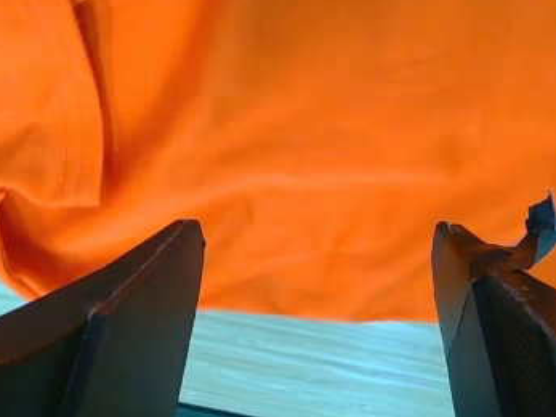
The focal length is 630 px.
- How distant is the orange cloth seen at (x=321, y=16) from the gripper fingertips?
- About 7.9 centimetres.
